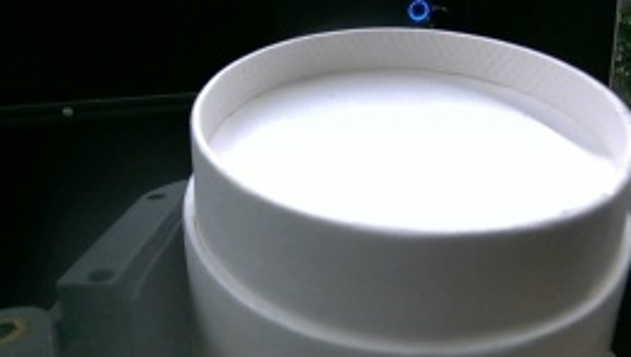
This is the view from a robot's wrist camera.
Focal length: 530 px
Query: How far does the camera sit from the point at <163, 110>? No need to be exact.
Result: 116 centimeters
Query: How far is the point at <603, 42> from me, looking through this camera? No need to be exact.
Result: 113 centimeters
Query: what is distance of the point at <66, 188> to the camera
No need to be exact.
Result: 109 centimeters
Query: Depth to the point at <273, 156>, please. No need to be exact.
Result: 8 centimeters
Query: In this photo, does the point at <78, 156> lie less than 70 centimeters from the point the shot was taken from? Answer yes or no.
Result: no
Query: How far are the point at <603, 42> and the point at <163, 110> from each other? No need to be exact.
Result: 97 centimeters
